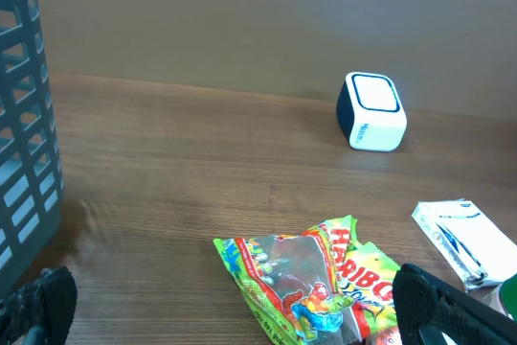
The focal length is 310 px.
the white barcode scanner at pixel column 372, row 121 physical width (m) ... 0.11
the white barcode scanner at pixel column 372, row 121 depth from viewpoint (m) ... 0.48
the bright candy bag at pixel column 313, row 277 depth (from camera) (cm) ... 27
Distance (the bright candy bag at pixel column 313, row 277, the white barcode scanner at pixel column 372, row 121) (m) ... 0.31
